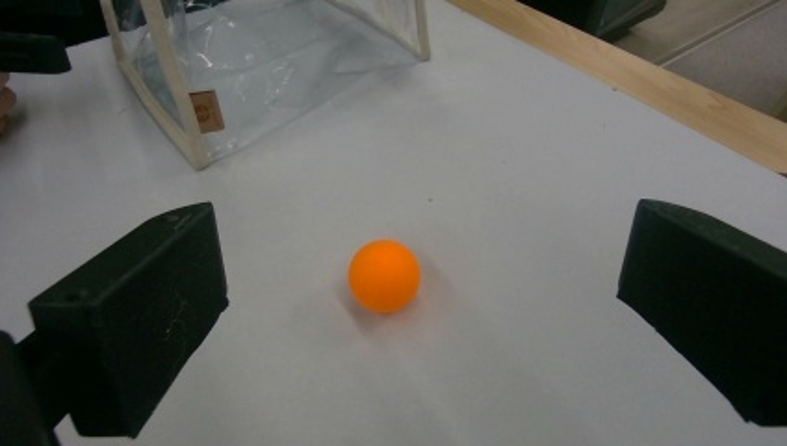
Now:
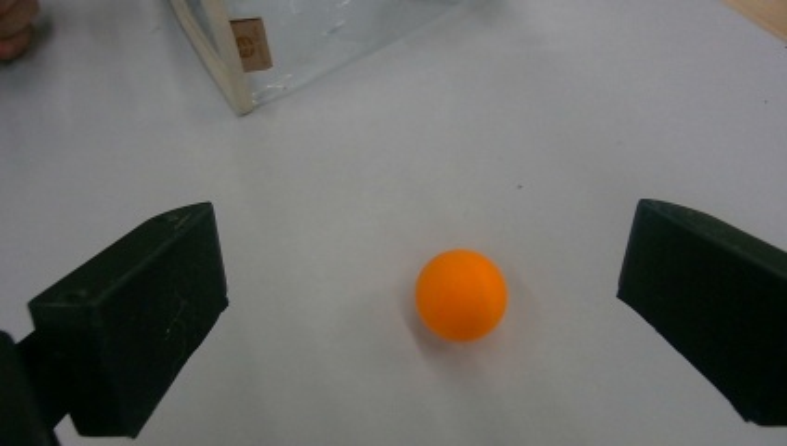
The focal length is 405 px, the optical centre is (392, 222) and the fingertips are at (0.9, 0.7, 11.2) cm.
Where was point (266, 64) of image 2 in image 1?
[219, 126]
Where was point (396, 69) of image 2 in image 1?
[326, 125]
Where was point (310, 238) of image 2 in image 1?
[261, 255]
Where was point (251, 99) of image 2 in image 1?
[207, 156]
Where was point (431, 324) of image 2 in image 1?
[363, 299]
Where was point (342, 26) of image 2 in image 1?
[281, 98]
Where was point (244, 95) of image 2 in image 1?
[201, 153]
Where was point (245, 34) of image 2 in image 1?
[202, 103]
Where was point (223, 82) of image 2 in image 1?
[183, 145]
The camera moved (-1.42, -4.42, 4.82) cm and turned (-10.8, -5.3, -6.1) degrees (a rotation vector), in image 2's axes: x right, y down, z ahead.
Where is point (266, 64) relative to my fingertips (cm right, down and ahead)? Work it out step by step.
Match in image 1: (219, 126)
Lens distortion: small
Corrected for the turn = (219, 126) rotated by (10.8, 5.3, 6.1) degrees = (267, 29)
Parallax in y = 29 − 64 = -35 px
Pixels from centre = 29 − 222 = -193 px
Depth = (focal length × move down − pixels from centre × move ahead) / parallax = (405 × (-4.42) − (-193) × 4.82) / (-35) = (-1790.1 − (-930.26)) / (-35) = -859.84 / (-35) = 24.6 cm
Right of the camera = (x − centre x) × depth / focal length = (266 − 392) × 24.6 / 405 = -7.7 cm
Down from the camera = (y − centre y) × depth / focal length = (64 − 222) × 24.6 / 405 = -9.6 cm
Offset = (right, down, depth) − fingertips = (-7.7, -9.6, 24.6) − (0.9, 0.7, 11.2) = (-8.6, -10.3, 13.4) cm
If I closed now, would that point be between the fingertips? no
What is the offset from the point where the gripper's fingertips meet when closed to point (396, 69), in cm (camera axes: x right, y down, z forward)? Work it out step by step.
Match in image 1: (326, 125)
Lens distortion: small
Corrected for the turn = (326, 125) rotated by (10.8, 5.3, 6.1) degrees = (376, 36)
Parallax in y = 36 − 69 = -33 px
Pixels from centre = 36 − 222 = -186 px
Depth = (focal length × move down − pixels from centre × move ahead) / parallax = (405 × (-4.42) − (-186) × 4.82) / (-33) = (-1790.1 − (-896.52)) / (-33) = -893.58 / (-33) = 27.1 cm
Right of the camera = (x − centre x) × depth / focal length = (396 − 392) × 27.1 / 405 = 0.3 cm
Down from the camera = (y − centre y) × depth / focal length = (69 − 222) × 27.1 / 405 = -10.2 cm
Offset = (right, down, depth) − fingertips = (0.3, -10.2, 27.1) − (0.9, 0.7, 11.2) = (-0.6, -10.9, 15.9) cm
If I closed now, would that point be between the fingertips? no
